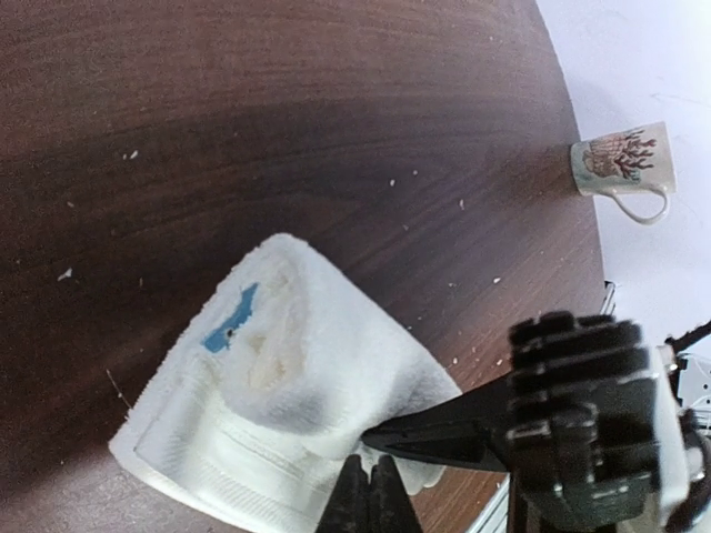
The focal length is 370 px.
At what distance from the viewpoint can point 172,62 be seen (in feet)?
0.39

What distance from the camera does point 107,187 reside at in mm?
105

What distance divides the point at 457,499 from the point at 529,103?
37.9cm

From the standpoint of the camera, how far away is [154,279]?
11.8 cm

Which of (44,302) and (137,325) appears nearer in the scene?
(44,302)

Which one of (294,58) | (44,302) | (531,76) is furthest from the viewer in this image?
(531,76)

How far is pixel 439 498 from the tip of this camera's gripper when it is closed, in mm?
174

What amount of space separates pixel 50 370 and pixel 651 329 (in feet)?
2.61

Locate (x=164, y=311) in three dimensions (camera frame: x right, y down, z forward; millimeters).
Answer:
(-71, 12, 120)

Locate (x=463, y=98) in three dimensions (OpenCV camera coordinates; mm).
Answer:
(74, -135, 253)

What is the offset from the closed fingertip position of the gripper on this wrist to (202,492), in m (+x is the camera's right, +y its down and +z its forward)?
(-0.057, 0.021, 0.014)

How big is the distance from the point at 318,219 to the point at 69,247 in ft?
0.34

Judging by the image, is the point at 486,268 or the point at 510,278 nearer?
the point at 486,268

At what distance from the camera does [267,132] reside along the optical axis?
0.15m

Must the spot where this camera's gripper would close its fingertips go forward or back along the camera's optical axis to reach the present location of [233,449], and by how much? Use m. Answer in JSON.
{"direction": "forward", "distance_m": 0.028}

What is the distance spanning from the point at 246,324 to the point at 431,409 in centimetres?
7.9

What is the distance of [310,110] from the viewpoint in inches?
6.41

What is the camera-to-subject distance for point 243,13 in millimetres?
137

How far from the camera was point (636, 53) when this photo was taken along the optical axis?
0.40 meters

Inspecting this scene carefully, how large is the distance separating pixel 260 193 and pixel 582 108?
23.10 inches

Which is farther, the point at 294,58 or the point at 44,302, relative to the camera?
the point at 294,58

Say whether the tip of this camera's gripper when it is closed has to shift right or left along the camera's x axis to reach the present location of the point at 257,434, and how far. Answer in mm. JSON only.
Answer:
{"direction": "left", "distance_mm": 41}

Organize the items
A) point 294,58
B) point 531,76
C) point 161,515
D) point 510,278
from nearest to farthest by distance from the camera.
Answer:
1. point 161,515
2. point 294,58
3. point 510,278
4. point 531,76

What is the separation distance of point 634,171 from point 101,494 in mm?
542

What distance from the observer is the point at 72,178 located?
97 mm

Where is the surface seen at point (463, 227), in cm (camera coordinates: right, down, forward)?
(6.6, -3.4, 24.4)

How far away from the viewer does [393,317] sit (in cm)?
19.7
